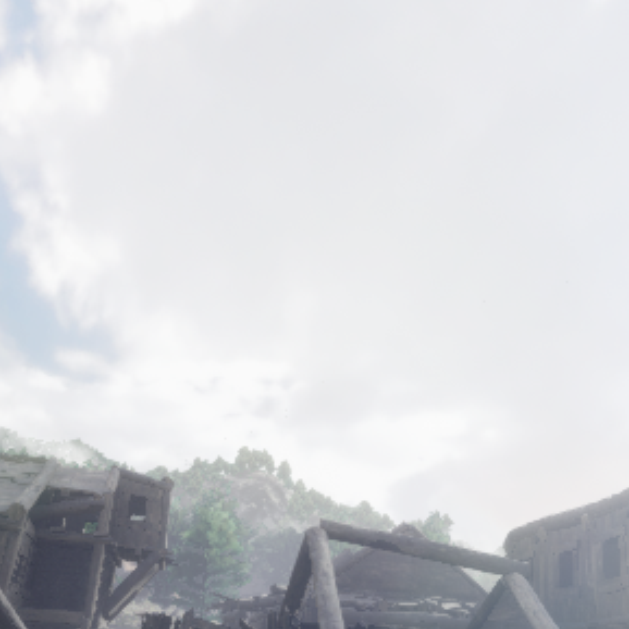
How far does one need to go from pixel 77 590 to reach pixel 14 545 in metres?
5.12

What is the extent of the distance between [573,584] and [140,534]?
1760 centimetres

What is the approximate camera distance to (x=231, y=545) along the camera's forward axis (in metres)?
45.4

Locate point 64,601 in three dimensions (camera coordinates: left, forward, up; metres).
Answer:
(9.52, 26.39, -11.21)

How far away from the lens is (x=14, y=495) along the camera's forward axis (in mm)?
24340

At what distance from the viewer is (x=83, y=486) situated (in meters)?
26.4

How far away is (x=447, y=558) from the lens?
1594 centimetres

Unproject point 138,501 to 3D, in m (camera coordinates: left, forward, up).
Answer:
(8.26, 32.77, -9.13)

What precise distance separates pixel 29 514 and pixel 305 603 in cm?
1133

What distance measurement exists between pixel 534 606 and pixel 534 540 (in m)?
5.69

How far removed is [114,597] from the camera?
88.2ft

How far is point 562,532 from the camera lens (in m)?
18.8

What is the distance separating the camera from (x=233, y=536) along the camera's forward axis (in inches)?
1800

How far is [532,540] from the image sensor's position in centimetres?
1989

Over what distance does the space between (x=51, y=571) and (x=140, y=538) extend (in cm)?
346

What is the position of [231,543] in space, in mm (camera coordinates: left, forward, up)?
(5398, 45508, -15527)

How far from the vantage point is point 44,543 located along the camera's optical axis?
26.1 m

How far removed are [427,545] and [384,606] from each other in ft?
39.3
